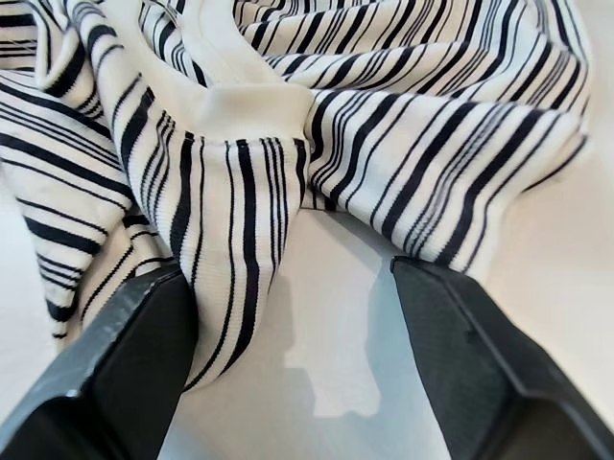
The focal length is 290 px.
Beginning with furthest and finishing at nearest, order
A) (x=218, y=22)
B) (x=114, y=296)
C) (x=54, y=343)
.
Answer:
1. (x=218, y=22)
2. (x=54, y=343)
3. (x=114, y=296)

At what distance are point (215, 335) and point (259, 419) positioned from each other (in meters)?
0.030

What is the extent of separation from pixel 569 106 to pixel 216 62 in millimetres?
145

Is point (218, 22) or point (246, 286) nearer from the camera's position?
point (246, 286)

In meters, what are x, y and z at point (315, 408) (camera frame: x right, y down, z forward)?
(0.003, 0.051, 0.092)

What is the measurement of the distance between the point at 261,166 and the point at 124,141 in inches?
1.61

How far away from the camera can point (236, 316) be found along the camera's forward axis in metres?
0.085

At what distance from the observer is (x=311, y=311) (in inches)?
4.04

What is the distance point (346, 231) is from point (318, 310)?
0.106 feet

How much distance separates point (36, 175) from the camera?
90 mm

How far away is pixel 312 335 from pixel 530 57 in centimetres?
14.1

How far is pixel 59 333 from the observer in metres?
0.088

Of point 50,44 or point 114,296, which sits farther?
point 50,44

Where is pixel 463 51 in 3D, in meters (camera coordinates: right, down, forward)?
(0.065, -0.081, 0.120)

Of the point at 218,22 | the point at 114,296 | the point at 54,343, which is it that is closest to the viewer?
the point at 114,296

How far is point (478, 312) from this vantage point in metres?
0.061

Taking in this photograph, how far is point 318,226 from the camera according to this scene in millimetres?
113

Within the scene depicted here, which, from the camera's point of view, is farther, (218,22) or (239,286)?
(218,22)

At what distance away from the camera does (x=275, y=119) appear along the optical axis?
104 mm

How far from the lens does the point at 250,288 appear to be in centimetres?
8.6

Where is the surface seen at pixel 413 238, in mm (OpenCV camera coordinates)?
(34, -3, 90)

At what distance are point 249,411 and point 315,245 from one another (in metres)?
0.059

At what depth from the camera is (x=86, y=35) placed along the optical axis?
0.090m
